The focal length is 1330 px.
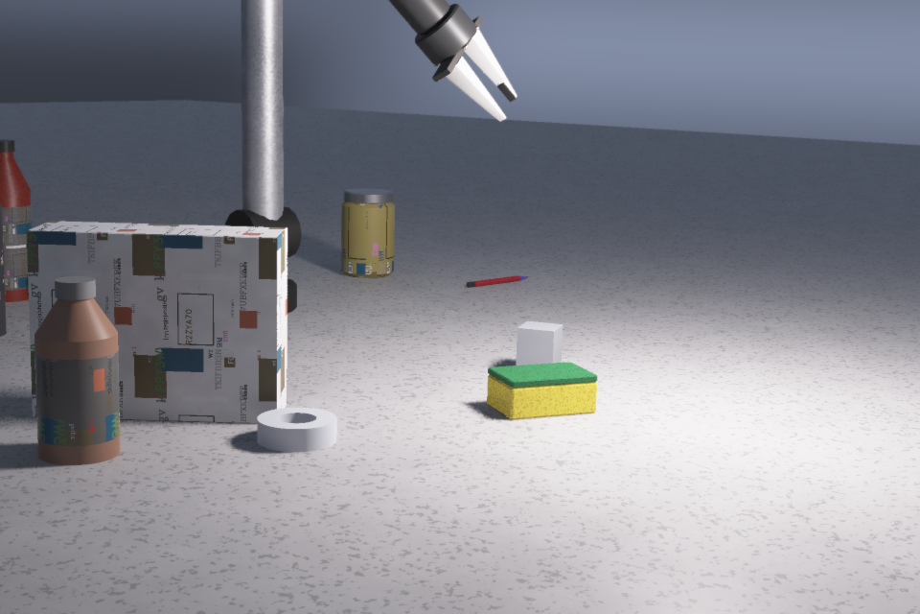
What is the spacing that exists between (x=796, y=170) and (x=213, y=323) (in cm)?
310.9

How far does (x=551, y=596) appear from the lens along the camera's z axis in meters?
0.79

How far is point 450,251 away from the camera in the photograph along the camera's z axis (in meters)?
2.14

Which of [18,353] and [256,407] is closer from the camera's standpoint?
[256,407]

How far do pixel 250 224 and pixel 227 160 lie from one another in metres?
2.20

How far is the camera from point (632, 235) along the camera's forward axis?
94.36 inches

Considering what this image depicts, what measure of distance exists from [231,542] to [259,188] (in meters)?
0.77

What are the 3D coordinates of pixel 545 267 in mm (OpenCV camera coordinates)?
(130, -60, 2011)

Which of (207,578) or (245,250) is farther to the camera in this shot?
(245,250)

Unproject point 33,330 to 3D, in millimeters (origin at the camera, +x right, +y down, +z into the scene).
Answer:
(-359, 20, 1116)

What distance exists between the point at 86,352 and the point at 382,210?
0.89 m

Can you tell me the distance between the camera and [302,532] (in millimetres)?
880

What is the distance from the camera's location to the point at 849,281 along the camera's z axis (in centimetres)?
196.1

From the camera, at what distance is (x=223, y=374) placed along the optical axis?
3.684 ft

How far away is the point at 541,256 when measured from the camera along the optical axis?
2.12 m

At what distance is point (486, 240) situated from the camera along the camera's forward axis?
228.0cm

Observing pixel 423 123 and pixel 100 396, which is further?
pixel 423 123
